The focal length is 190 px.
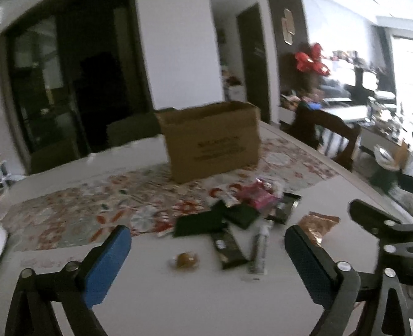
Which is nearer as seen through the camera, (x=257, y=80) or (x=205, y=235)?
(x=205, y=235)

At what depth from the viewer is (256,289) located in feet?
0.687

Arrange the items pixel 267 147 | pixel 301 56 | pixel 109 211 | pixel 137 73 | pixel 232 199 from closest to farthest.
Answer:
pixel 232 199, pixel 109 211, pixel 267 147, pixel 137 73, pixel 301 56

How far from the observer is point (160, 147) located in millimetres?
714

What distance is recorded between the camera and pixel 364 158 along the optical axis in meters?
1.714

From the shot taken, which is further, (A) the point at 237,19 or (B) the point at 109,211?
(A) the point at 237,19

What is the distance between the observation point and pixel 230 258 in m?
0.252

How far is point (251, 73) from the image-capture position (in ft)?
10.325

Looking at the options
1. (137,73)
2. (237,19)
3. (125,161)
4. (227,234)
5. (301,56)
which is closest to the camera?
(227,234)

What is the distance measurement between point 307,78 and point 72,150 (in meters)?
2.971

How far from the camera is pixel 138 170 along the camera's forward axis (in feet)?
1.857

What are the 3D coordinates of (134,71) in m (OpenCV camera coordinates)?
(-0.619, -0.833, 1.400)

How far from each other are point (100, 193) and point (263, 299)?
483mm

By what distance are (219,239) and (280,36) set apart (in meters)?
2.854

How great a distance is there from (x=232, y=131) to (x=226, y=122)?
0.093 ft

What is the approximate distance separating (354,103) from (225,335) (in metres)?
3.893

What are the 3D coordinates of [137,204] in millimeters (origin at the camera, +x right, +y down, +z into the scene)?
(-158, 83, 415)

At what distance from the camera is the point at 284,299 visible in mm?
188

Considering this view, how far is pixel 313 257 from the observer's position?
71 millimetres

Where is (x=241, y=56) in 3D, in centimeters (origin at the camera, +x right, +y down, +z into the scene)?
(69.1, -219.9, 324.3)

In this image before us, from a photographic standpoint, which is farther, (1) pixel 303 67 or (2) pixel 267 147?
(1) pixel 303 67

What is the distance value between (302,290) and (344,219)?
171 mm

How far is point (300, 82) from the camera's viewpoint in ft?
8.006
